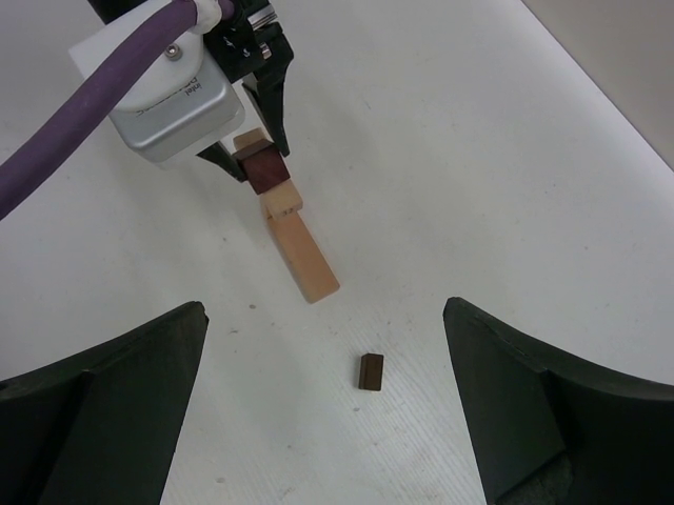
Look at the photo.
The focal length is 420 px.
**Question:** Leave the rightmost of the two items and take the other. Which one gets taken, the small dark block at (x=371, y=362) or the dark reddish-brown block at (x=260, y=160)?
1: the small dark block 2: the dark reddish-brown block
**Answer:** 2

**Question:** Were the small dark block at (x=371, y=362) and the dark reddish-brown block at (x=260, y=160) swapped, would the camera then see the dark reddish-brown block at (x=260, y=160) to the right or left of the small dark block at (x=371, y=362)?
1: right 2: left
**Answer:** 1

